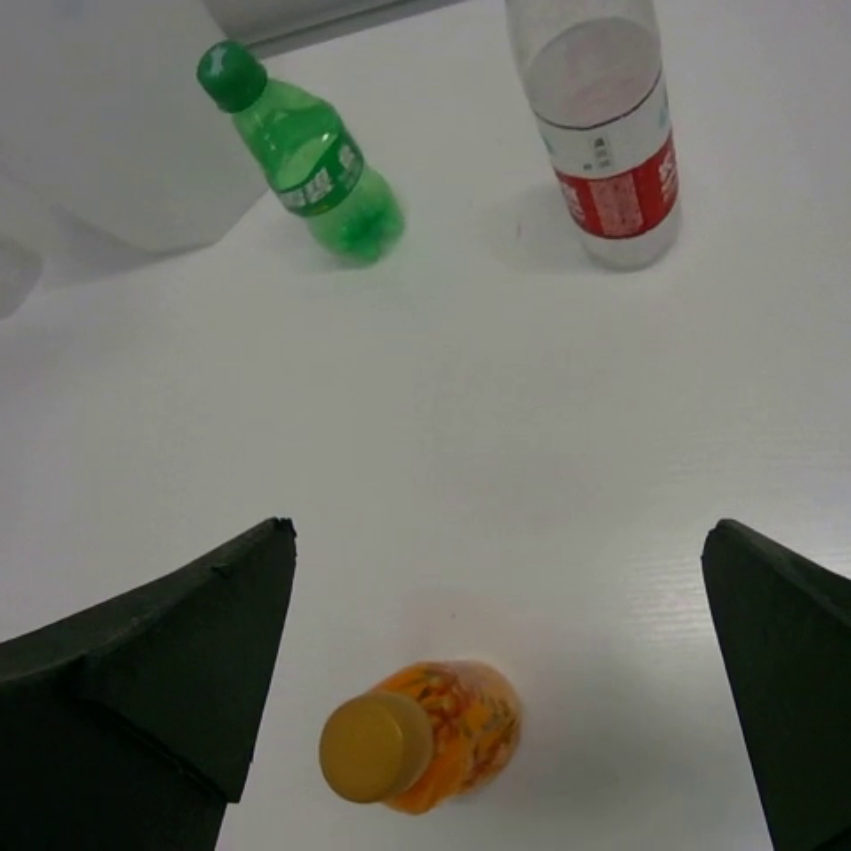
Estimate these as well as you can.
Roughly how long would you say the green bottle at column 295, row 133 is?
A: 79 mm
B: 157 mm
B
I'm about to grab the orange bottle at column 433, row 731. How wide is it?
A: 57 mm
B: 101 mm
A
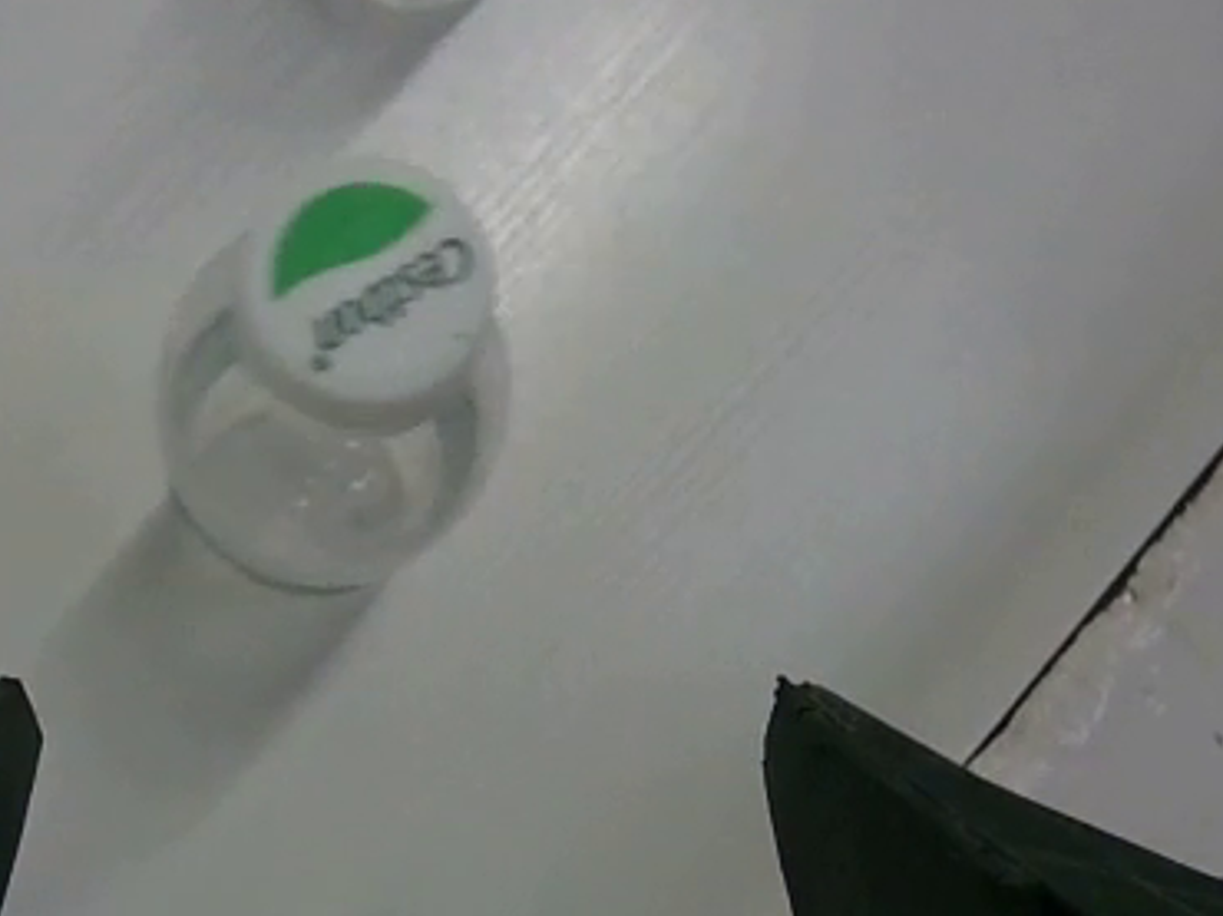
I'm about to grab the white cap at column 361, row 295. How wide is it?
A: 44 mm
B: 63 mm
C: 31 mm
C
